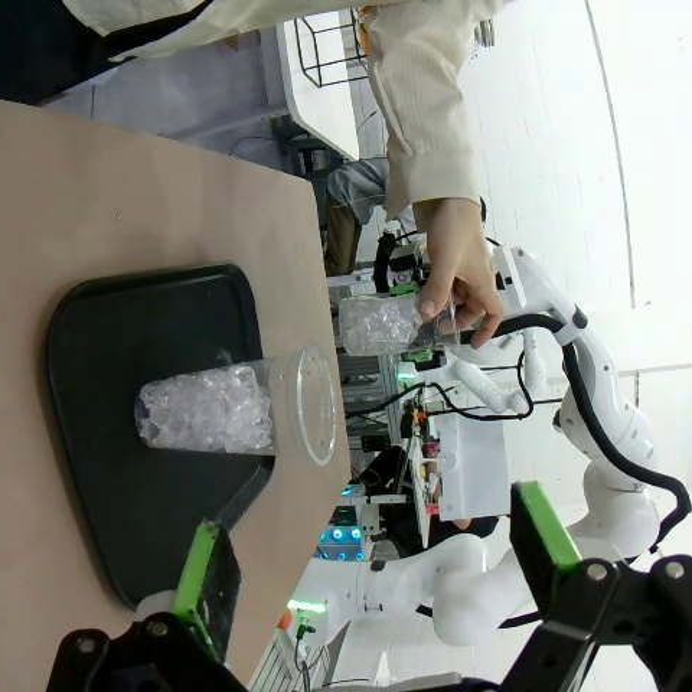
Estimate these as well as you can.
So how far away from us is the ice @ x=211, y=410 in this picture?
The z-distance from the camera to the ice @ x=211, y=410 is 0.366 meters.
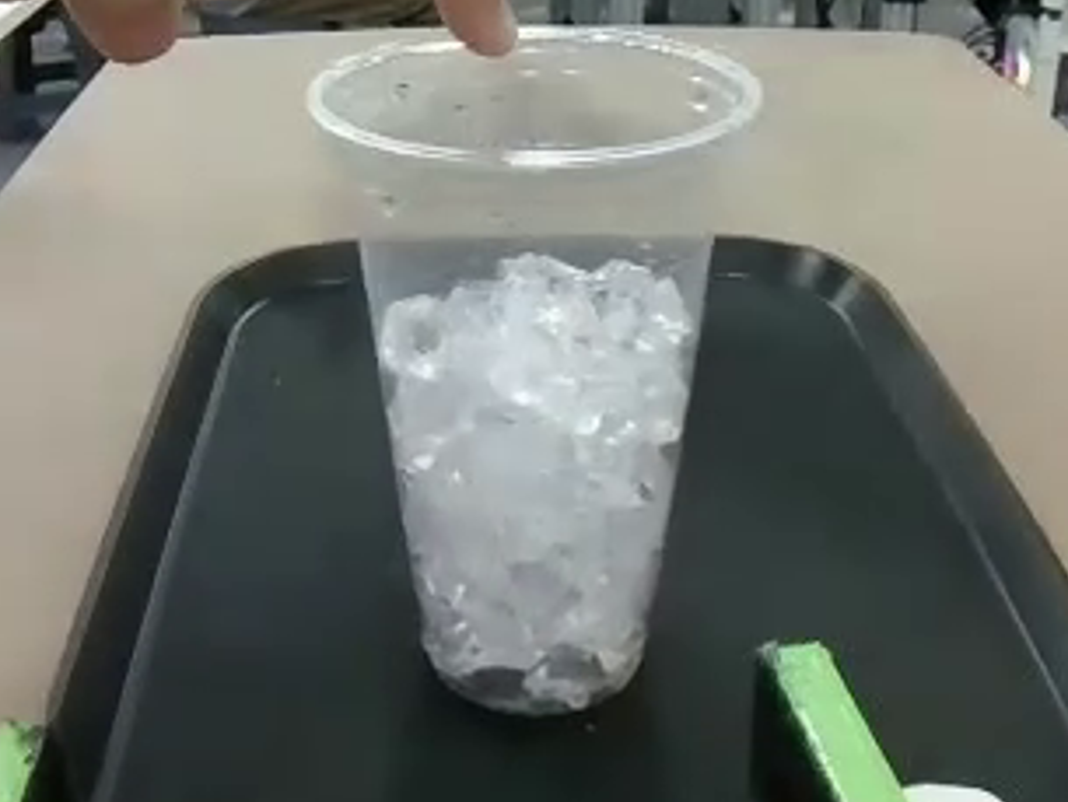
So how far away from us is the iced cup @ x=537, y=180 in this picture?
The z-distance from the camera to the iced cup @ x=537, y=180 is 0.229 meters.
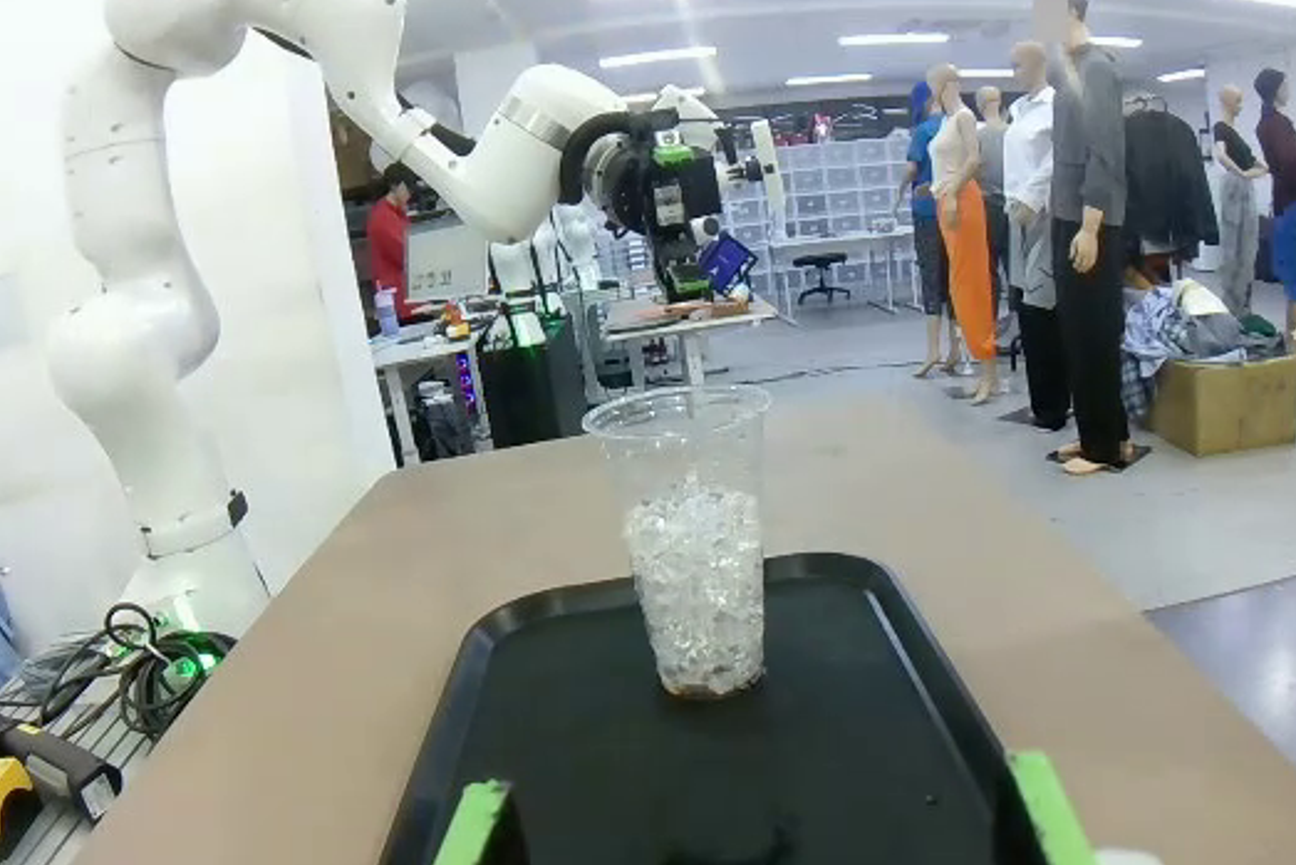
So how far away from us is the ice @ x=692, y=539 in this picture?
The z-distance from the camera to the ice @ x=692, y=539 is 0.412 meters.
